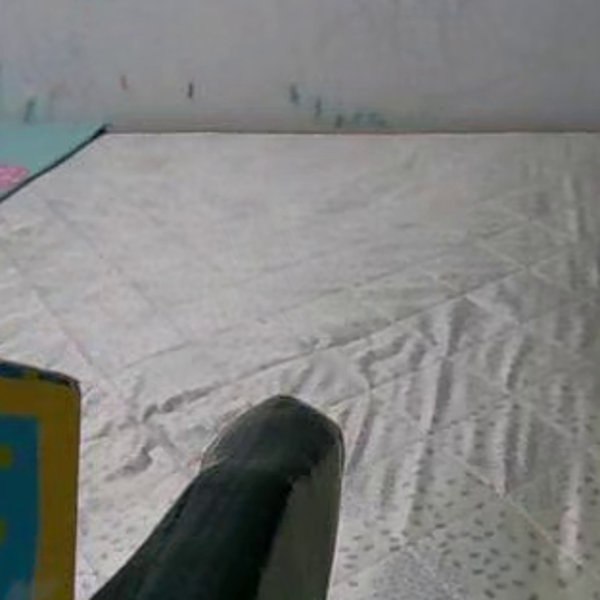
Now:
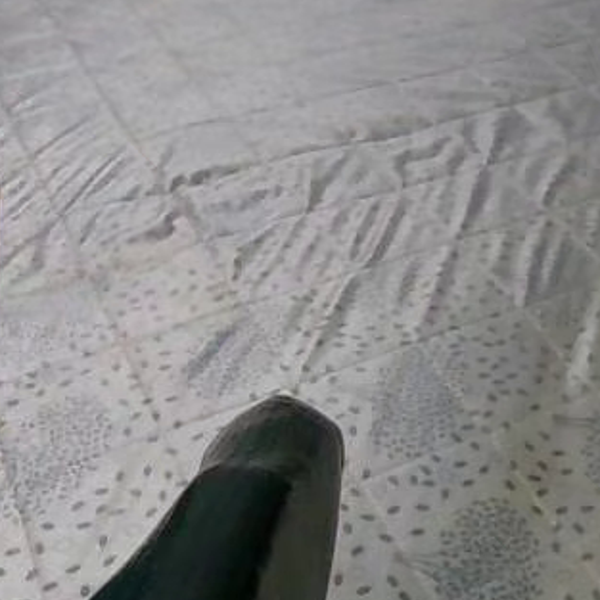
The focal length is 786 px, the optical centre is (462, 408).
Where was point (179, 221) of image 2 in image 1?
[155, 451]
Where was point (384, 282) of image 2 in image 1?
[365, 488]
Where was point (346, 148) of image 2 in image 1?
[310, 357]
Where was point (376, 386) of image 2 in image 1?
[371, 599]
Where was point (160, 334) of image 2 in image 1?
hidden
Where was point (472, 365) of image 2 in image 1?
[464, 562]
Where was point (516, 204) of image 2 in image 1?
[481, 390]
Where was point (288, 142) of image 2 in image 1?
[254, 359]
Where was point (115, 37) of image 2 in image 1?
[78, 278]
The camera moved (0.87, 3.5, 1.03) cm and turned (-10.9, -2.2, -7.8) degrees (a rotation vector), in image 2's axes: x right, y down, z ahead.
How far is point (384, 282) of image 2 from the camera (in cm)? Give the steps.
Same point in image 1: (365, 488)
Lens distortion: small
Corrected for the turn = (365, 488) rotated by (10.9, 2.2, 7.8) degrees = (396, 327)
Shift in y = 327 - 282 = 45 px
Pixels from centre = 327 - 408 = -81 px
Depth = (focal length * move down - pixels from centre * move ahead) / shift = (786 * 3.5 - (-81) * 1.03) / 45 = (2751 - (-83.43)) / 45 = 2834.43 / 45 = 63.0 cm
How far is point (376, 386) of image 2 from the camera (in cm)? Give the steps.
Same point in image 1: (371, 599)
Lens distortion: small
Corrected for the turn = (371, 599) rotated by (10.9, 2.2, 7.8) degrees = (389, 434)
Shift in y = 434 - 386 = 48 px
Pixels from centre = 434 - 408 = 26 px
Depth = (focal length * move down - pixels from centre * move ahead) / shift = (786 * 3.5 - 26 * 1.03) / 48 = (2751 - 26.78) / 48 = 2724.22 / 48 = 56.8 cm
